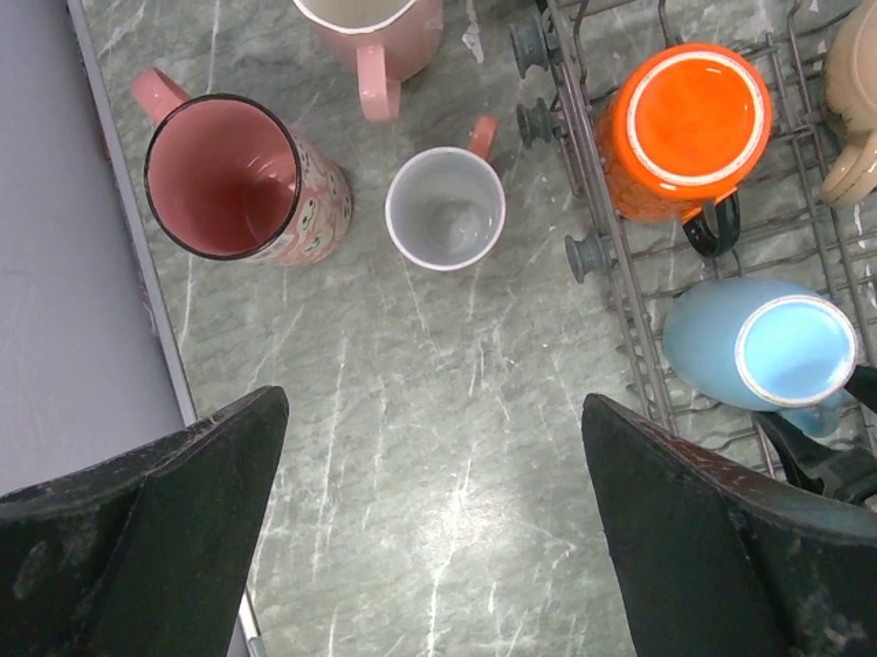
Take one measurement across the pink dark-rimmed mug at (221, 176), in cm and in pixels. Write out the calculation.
True size ≈ 12.8 cm
Edge pixels: (148, 153), (349, 217)
Size in the image = √((349 − 148)² + (217 − 153)²) = 211 px
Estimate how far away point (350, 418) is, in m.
0.409
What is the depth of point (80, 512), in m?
0.066
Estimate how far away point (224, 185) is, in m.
0.355
